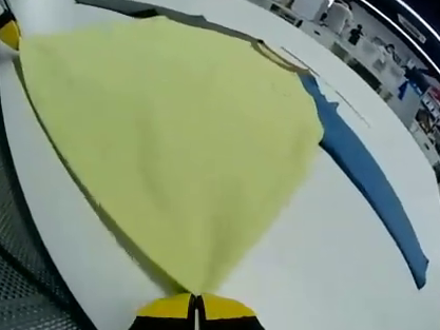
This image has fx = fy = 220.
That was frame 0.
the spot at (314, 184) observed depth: 0.220 m
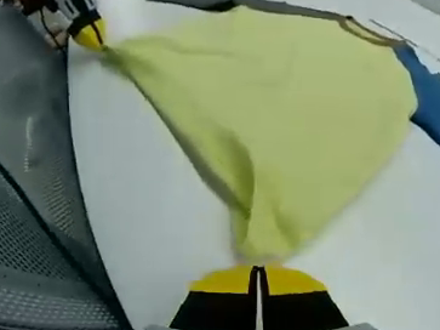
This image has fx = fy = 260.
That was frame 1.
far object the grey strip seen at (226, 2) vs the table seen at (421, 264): The grey strip
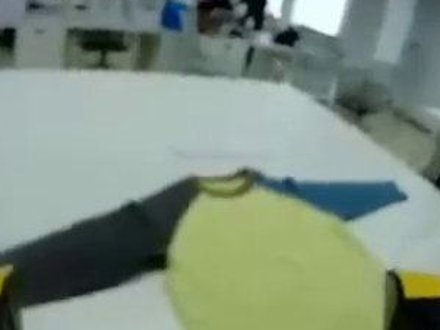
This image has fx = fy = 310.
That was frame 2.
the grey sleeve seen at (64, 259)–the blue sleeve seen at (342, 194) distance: 0.570 m
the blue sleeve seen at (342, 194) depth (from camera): 0.664 m
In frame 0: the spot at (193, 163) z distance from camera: 0.174 m
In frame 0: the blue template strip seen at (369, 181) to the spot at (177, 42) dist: 0.350 m
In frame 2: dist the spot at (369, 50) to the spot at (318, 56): 1.949 m
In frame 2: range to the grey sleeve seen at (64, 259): 0.363 m
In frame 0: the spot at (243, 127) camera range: 0.224 m
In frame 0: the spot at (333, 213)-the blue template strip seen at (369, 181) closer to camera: The spot at (333, 213)
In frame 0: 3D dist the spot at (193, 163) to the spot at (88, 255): 0.103 m
